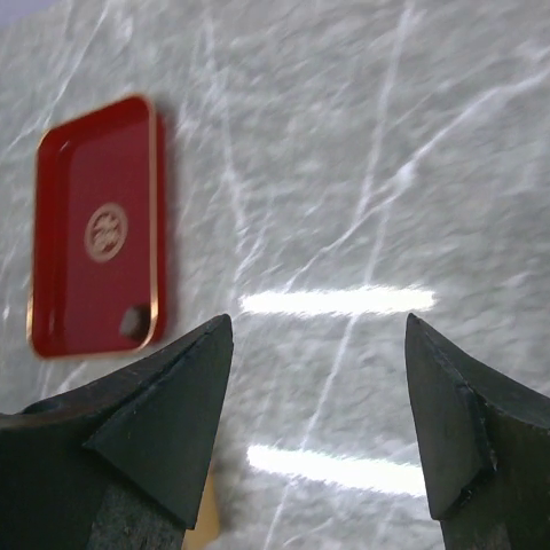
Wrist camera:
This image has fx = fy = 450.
### Check whether the red tray at (97, 297) lies right of the TCP.
Nope.

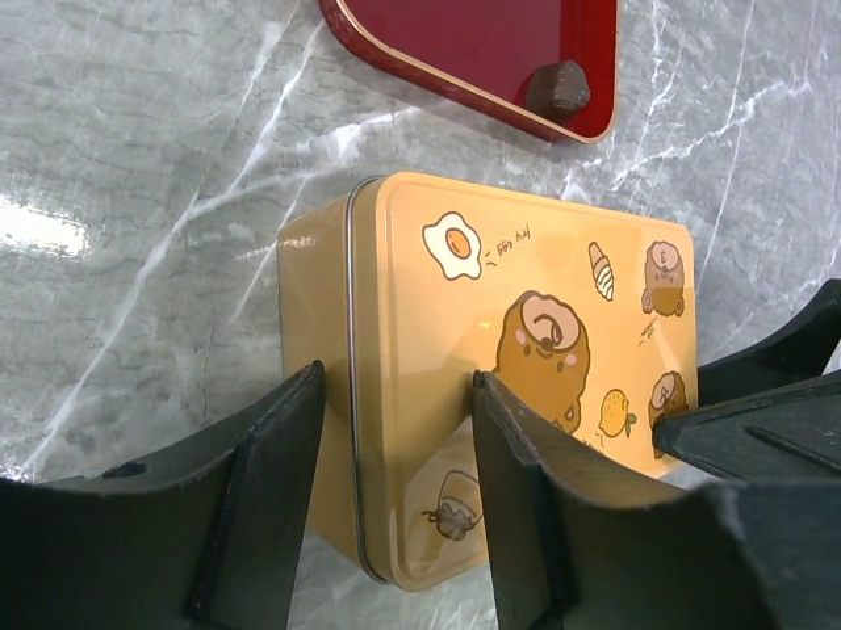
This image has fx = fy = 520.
### Check whether the red tray at (475, 51) lies right of the TCP.
Yep.

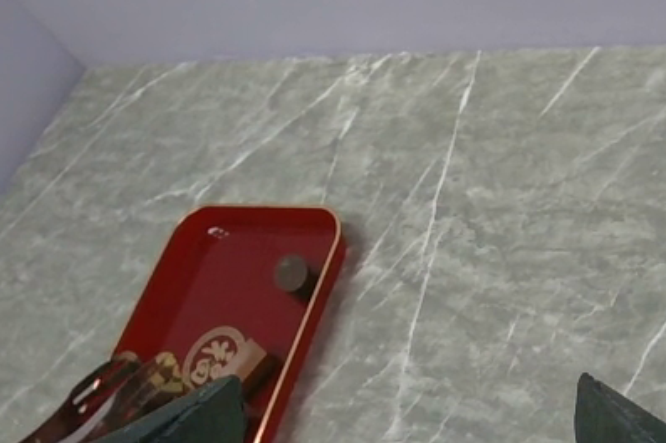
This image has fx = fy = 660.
### Check whether the red tray at (208, 294) lies right of the TCP.
Nope.

